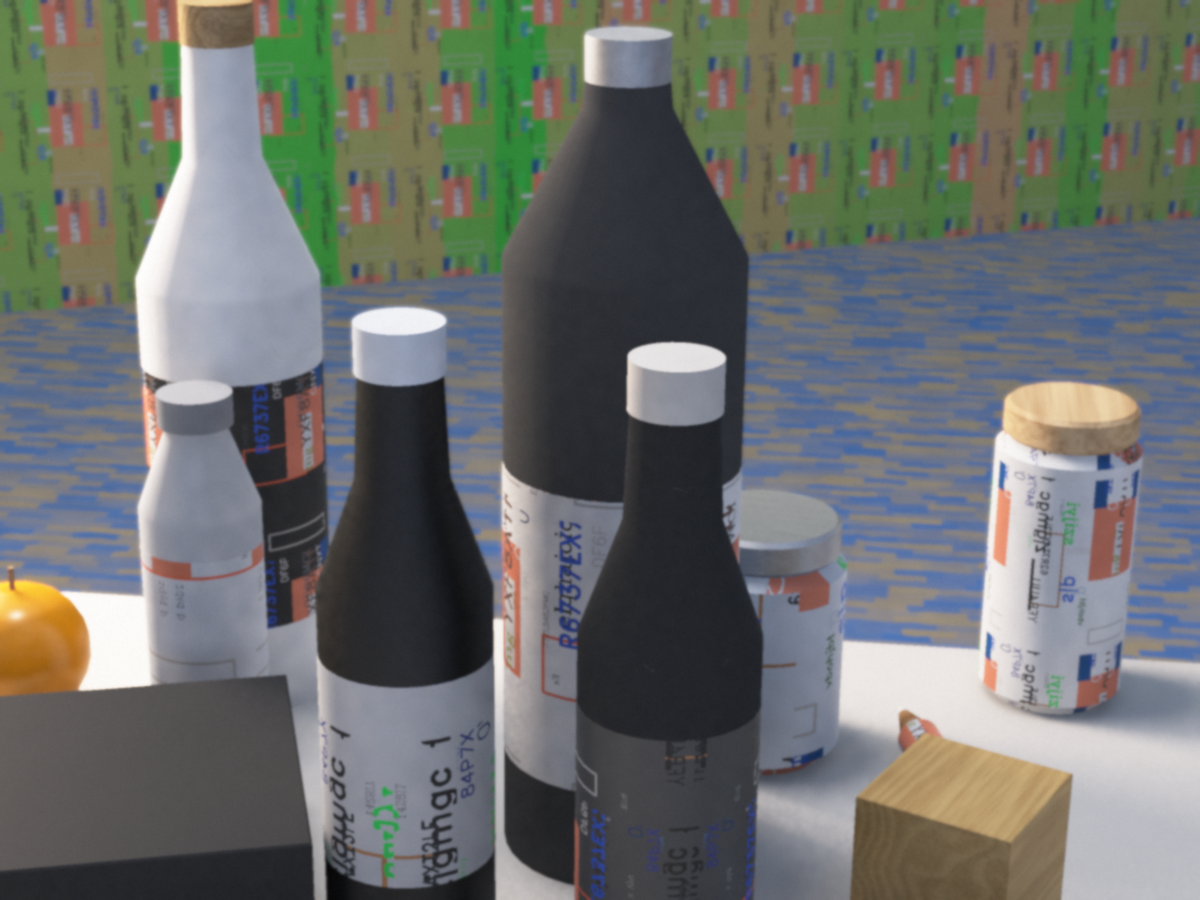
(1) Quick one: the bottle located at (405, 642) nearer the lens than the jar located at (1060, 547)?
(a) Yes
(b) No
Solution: a
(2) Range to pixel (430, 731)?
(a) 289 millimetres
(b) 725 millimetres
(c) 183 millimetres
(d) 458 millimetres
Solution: b
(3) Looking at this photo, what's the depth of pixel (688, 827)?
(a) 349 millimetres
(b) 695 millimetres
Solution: b
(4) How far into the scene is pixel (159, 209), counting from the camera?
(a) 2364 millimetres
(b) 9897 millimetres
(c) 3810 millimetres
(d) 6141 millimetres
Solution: c
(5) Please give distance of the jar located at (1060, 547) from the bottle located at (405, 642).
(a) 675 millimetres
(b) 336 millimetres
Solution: b
